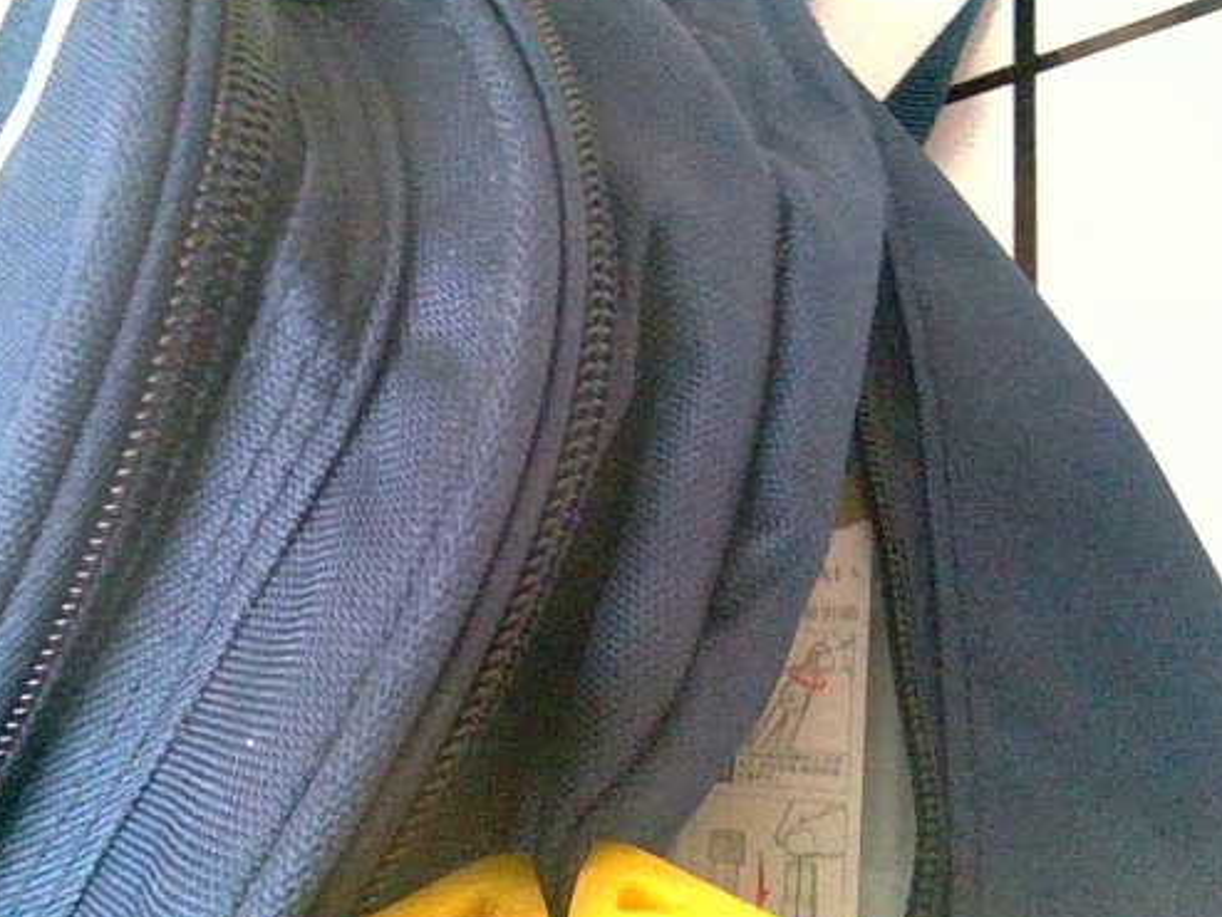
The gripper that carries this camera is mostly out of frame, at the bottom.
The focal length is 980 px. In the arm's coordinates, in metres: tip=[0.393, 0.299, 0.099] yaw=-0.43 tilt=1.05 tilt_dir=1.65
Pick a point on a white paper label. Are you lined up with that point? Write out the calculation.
White paper label: at (799, 764)
Spot straight below the gripper: (558, 909)
Gap right in the image ~ 0.000 m
Gap up in the image ~ 0.021 m
Image right, in the arm's axes = (cos(yaw), sin(yaw)) = (cos(-0.43), sin(-0.43)) = (0.909, -0.417)
Image up, in the arm's axes = (-sin(yaw), cos(yaw)) = (0.417, 0.909)
Move = gap right * image right + gap up * image up = 0.000 * (0.909, -0.417) + 0.021 * (0.417, 0.909) = (0.009, 0.019) m
Target = tip + move = (0.393, 0.299) + (0.009, 0.019) = (0.402, 0.318) m
Distance to move = sqrt(0.009**2 + 0.019**2) = 0.021 m
Lined up (within 0.02 m)? 0.021 >= 0.02, so no
